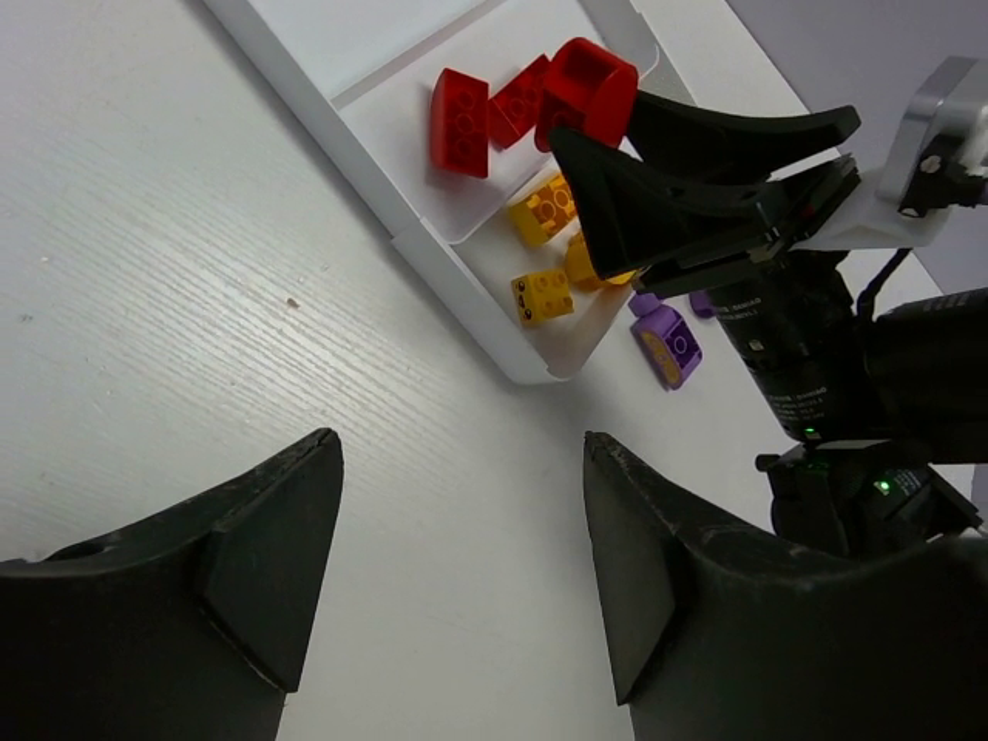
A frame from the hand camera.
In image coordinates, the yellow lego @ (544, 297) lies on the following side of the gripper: right.
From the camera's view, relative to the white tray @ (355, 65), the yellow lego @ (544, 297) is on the right.
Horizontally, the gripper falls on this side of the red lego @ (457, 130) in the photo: right
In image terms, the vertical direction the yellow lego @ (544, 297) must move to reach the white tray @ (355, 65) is up.
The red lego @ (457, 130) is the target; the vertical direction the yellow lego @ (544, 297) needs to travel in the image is up.
